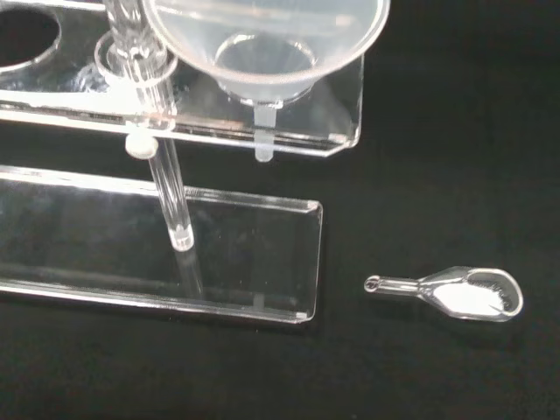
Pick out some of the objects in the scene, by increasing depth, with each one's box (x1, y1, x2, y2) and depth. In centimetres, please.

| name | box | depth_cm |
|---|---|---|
| clear acrylic rack | [0, 0, 389, 323] | 18.4 |
| translucent plastic funnel | [144, 0, 390, 103] | 22.5 |
| clear glass tube | [104, 0, 194, 251] | 22.8 |
| white powder | [433, 283, 504, 316] | 37.2 |
| glass scoop | [364, 267, 523, 322] | 37.4 |

